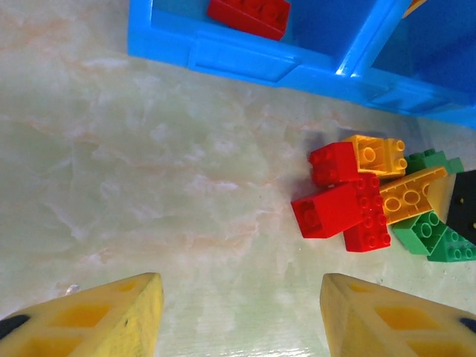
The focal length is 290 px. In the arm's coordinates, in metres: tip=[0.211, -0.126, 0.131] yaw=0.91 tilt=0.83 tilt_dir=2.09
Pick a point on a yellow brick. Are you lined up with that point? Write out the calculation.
Yellow brick: at (404, 195)
Where the gripper would land, going straight down: (177, 258)
Offset right in the picture: about 0.190 m
Offset up in the picture: about 0.054 m
Picture right, in the arm's axes = (cos(yaw), sin(yaw)) = (cos(0.91), sin(0.91)) = (0.614, 0.790)
Picture up, in the arm's axes = (-sin(yaw), cos(yaw)) = (-0.790, 0.614)
Move = offset right * picture right + offset up * picture up = 0.190 * (0.614, 0.790) + 0.054 * (-0.790, 0.614) = (0.074, 0.183) m
Goal = tip + move = (0.211, -0.126) + (0.074, 0.183) = (0.285, 0.057) m
Distance to move = sqrt(0.074^2 + 0.183^2) = 0.197 m
Lined up (within 0.02 m)? 0.197 >= 0.02, so no
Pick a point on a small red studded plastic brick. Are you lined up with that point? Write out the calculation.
Small red studded plastic brick: at (329, 212)
Where the gripper would land, going straight down: (177, 258)
Offset right in the picture: about 0.105 m
Offset up in the picture: about 0.033 m
Picture right, in the arm's axes = (cos(yaw), sin(yaw)) = (cos(0.91), sin(0.91)) = (0.614, 0.790)
Picture up, in the arm's axes = (-sin(yaw), cos(yaw)) = (-0.790, 0.614)
Move = offset right * picture right + offset up * picture up = 0.105 * (0.614, 0.790) + 0.033 * (-0.790, 0.614) = (0.038, 0.103) m
Goal = tip + move = (0.211, -0.126) + (0.038, 0.103) = (0.249, -0.023) m
Distance to move = sqrt(0.038^2 + 0.103^2) = 0.110 m
Lined up (within 0.02 m)? 0.110 >= 0.02, so no
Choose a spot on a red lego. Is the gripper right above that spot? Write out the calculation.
Red lego: at (335, 163)
Where the gripper would land, going straight down: (177, 258)
Offset right in the picture: about 0.112 m
Offset up in the picture: about 0.072 m
Picture right, in the arm's axes = (cos(yaw), sin(yaw)) = (cos(0.91), sin(0.91)) = (0.614, 0.790)
Picture up, in the arm's axes = (-sin(yaw), cos(yaw)) = (-0.790, 0.614)
Move = offset right * picture right + offset up * picture up = 0.112 * (0.614, 0.790) + 0.072 * (-0.790, 0.614) = (0.012, 0.133) m
Goal = tip + move = (0.211, -0.126) + (0.012, 0.133) = (0.223, 0.007) m
Distance to move = sqrt(0.012^2 + 0.133^2) = 0.134 m
Lined up (within 0.02 m)? 0.134 >= 0.02, so no
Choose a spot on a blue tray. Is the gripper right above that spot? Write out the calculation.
Blue tray: at (347, 50)
Where the gripper would land, going straight down: (177, 258)
Offset right in the picture: about 0.095 m
Offset up in the picture: about 0.140 m
Picture right, in the arm's axes = (cos(yaw), sin(yaw)) = (cos(0.91), sin(0.91)) = (0.614, 0.790)
Picture up, in the arm's axes = (-sin(yaw), cos(yaw)) = (-0.790, 0.614)
Move = offset right * picture right + offset up * picture up = 0.095 * (0.614, 0.790) + 0.140 * (-0.790, 0.614) = (-0.052, 0.161) m
Goal = tip + move = (0.211, -0.126) + (-0.052, 0.161) = (0.159, 0.035) m
Distance to move = sqrt((-0.052)^2 + 0.161^2) = 0.169 m
Lined up (within 0.02 m)? 0.169 >= 0.02, so no
